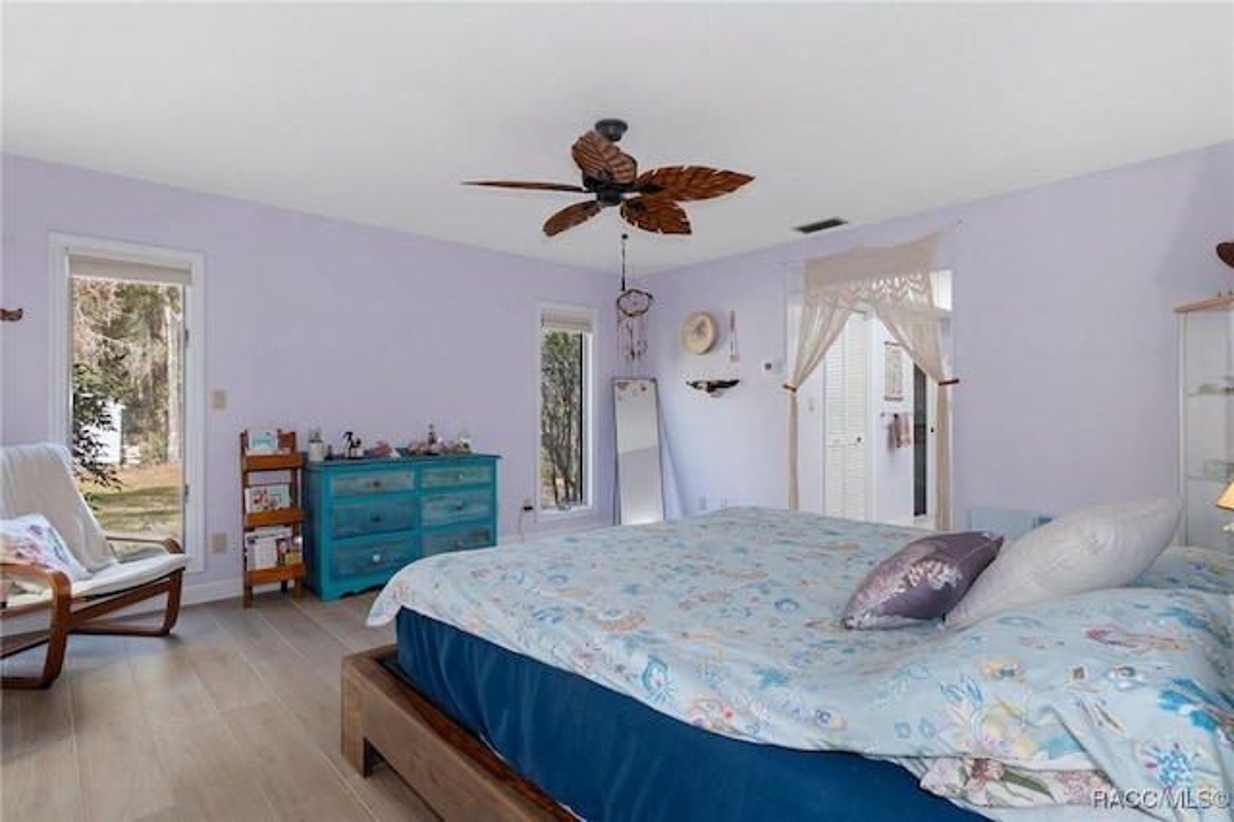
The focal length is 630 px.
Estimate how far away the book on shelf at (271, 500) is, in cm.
391.9
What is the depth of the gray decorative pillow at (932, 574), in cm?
149.2
